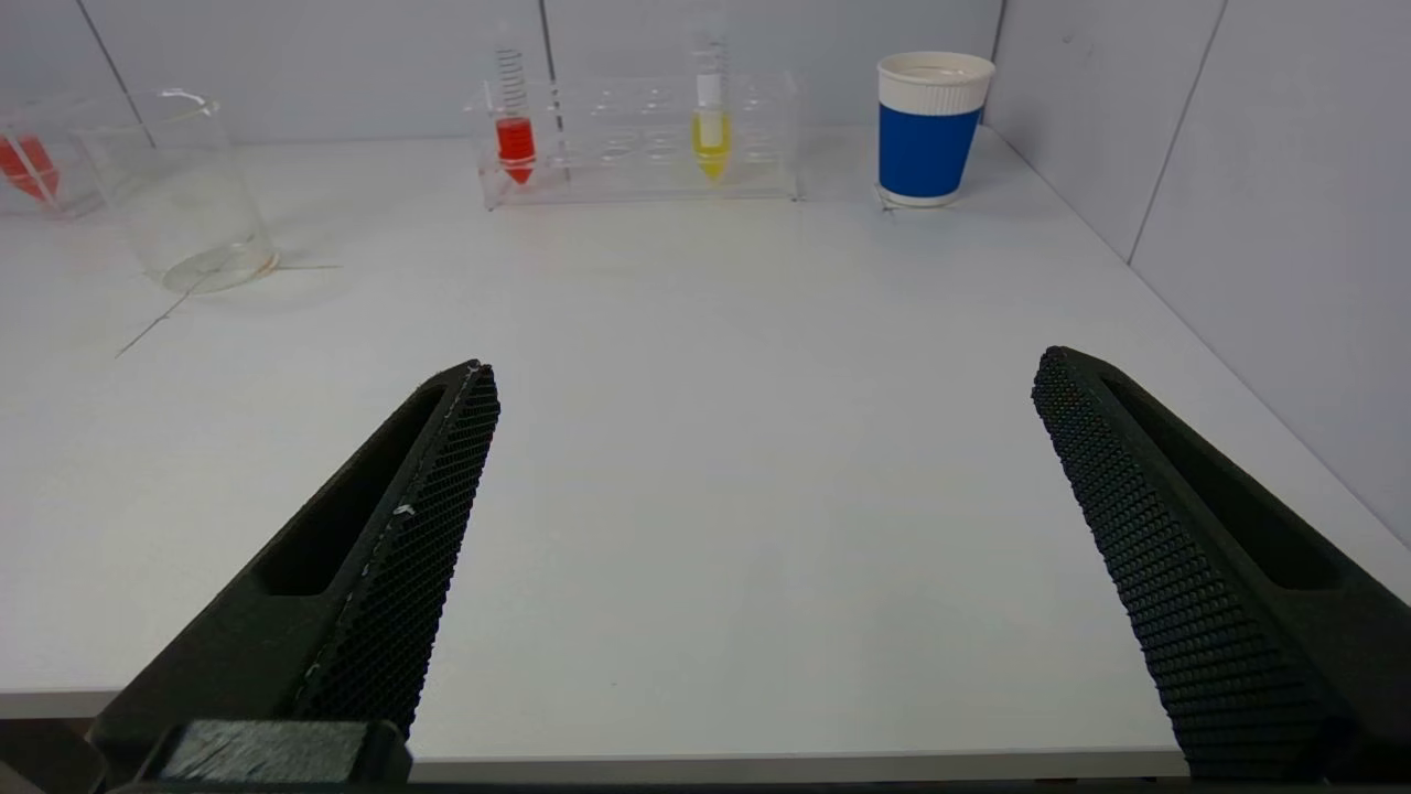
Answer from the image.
The overall length of the paper cup works out to 4 inches.
